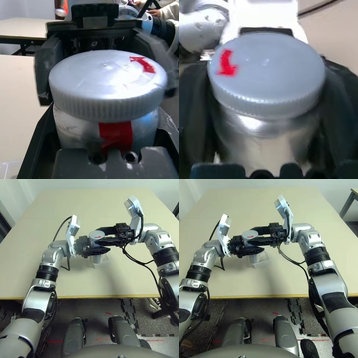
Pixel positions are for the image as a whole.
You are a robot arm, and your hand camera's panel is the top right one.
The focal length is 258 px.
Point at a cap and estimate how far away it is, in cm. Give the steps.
Pixel: (265, 70)
Edge pixels: (209, 76), (325, 76)
Apparent size = 325 - 209 = 116 px
Actual size ≈ 4.7 cm
Depth = focal length * actual size / apparent size = 258 * 4.7 / 116 = 10.5 cm
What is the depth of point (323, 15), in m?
0.579
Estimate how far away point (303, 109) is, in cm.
9.6
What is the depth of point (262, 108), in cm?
9.2
